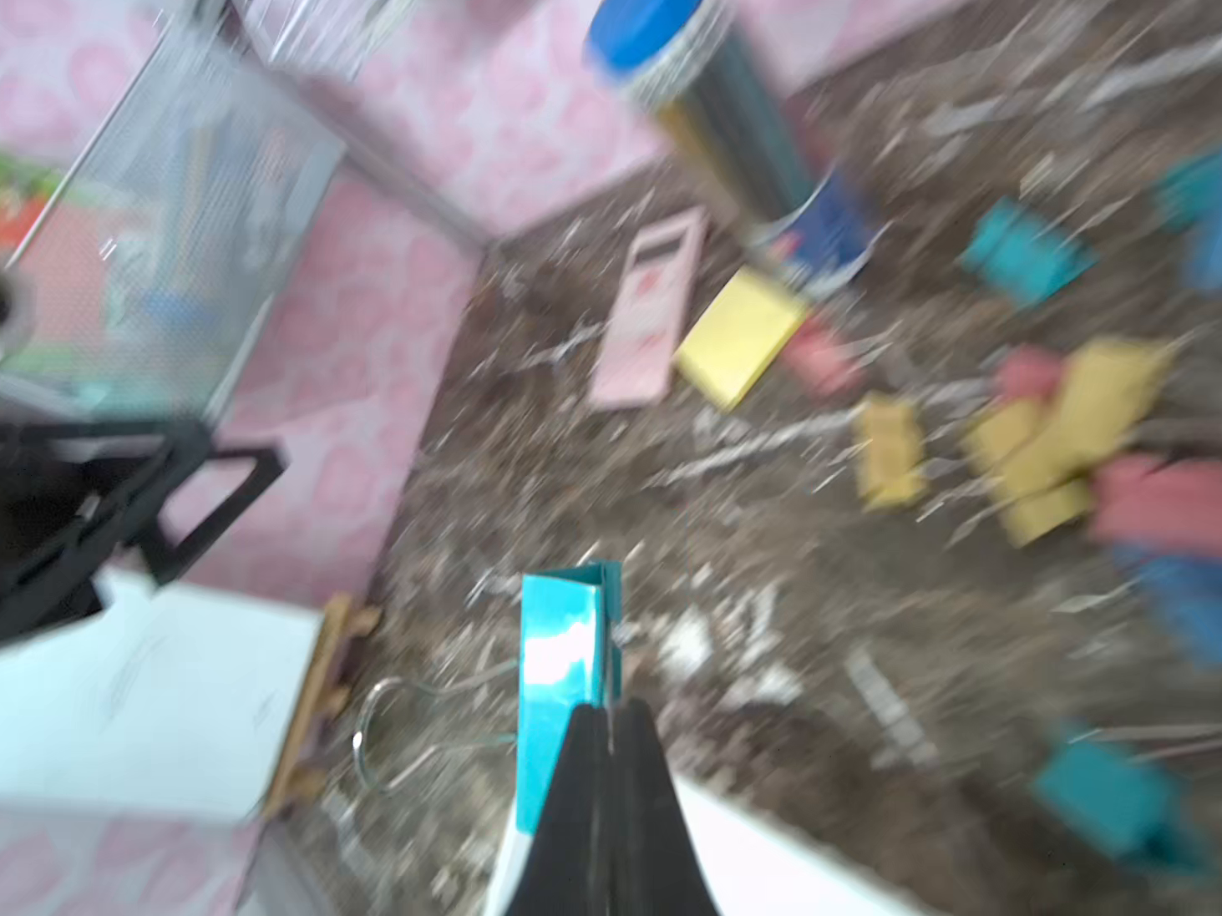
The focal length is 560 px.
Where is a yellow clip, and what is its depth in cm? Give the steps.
Pixel: (892, 486)
Edge pixels: (884, 396), (894, 507)
Apparent size = sqrt((894 - 884)**2 + (507 - 396)**2) = 111 px
True size ~ 5.9 cm
Distance = focal length * true size / apparent size = 560 * 5.9 / 111 = 29.8 cm
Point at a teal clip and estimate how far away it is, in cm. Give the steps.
Pixel: (1020, 253)
Edge pixels: (979, 222), (1065, 286)
Apparent size = sqrt((1065 - 979)**2 + (286 - 222)**2) = 107 px
True size ~ 5.3 cm
Distance = focal length * true size / apparent size = 560 * 5.3 / 107 = 27.7 cm
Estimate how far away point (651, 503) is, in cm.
41.1
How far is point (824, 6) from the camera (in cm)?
45.6
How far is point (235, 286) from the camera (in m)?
0.56
